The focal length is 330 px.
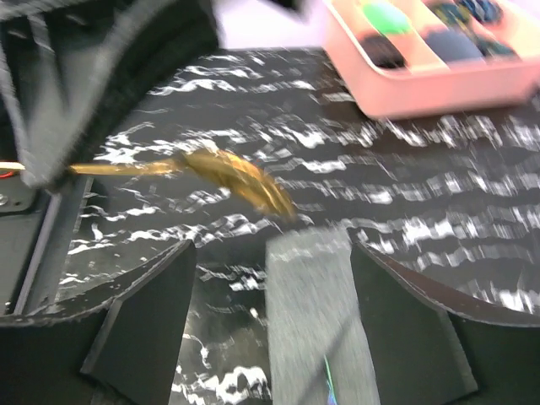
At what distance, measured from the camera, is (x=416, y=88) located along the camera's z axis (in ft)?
1.458

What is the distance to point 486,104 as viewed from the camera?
20.36 inches

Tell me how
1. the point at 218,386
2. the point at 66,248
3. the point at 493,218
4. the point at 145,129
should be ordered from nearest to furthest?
the point at 218,386 → the point at 66,248 → the point at 493,218 → the point at 145,129

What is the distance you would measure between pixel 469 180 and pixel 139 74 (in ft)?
1.374

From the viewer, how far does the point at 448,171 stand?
43.8cm

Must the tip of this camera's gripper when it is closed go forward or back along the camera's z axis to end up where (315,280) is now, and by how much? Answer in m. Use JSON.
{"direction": "forward", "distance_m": 0.169}

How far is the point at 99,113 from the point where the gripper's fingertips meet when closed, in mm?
105

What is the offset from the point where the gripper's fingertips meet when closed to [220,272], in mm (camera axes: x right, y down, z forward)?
(-54, 51, 198)

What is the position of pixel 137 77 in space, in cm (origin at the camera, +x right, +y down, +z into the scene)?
(-6.9, -6.5, 16.6)

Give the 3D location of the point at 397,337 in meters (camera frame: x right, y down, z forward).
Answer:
(0.035, 0.037, 0.092)

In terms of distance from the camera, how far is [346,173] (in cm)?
43.1

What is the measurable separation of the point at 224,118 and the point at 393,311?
1.429ft

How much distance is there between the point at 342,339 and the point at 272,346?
0.063 m

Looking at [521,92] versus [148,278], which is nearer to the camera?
[148,278]

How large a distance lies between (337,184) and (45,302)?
34.5 centimetres

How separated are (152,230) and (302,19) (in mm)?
491

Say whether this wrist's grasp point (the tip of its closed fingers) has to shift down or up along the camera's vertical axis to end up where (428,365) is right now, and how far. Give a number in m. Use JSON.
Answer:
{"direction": "down", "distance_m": 0.017}

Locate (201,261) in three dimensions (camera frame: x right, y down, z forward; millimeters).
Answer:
(-77, 60, 354)

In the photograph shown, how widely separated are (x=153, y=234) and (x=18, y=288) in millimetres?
141

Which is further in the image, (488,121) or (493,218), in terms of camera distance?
(488,121)

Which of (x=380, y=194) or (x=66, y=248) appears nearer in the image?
(x=66, y=248)

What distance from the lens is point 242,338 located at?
31.0cm

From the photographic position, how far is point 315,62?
1.887ft

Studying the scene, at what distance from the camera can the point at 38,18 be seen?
0.152m

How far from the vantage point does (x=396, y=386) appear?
0.303ft

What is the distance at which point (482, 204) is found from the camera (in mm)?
408

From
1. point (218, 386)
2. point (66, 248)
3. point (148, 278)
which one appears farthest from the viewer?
point (66, 248)
